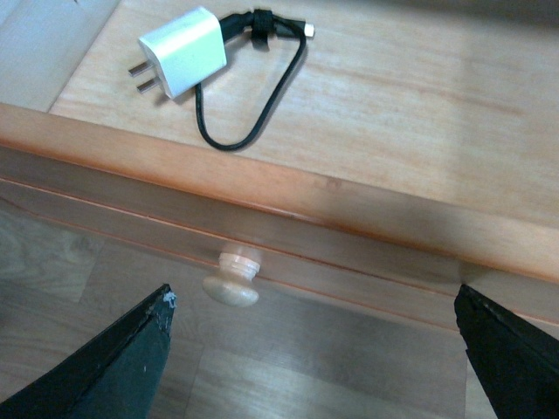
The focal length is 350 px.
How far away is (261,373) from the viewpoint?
44.7cm

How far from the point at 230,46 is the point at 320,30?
67mm

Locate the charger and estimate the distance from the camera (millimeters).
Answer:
(184, 51), 204 millimeters

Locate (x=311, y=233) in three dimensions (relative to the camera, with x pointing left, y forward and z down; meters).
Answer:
(-0.009, 0.097, 0.006)

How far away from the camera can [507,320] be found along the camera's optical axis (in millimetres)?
82

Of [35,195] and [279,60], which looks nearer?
[35,195]

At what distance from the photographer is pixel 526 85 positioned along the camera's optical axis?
0.735 feet

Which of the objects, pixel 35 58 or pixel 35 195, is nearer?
pixel 35 195

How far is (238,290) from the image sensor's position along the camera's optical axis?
0.472 feet

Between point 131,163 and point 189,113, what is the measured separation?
14.3cm

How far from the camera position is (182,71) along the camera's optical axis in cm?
21.1

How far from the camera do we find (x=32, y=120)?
106mm

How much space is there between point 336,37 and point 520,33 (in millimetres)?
126

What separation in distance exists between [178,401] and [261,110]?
15.58 inches

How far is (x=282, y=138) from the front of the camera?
0.718 feet

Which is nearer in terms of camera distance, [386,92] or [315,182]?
[315,182]

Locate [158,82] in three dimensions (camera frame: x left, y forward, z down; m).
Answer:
(0.078, 0.222, -0.084)

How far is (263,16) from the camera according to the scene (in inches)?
9.56
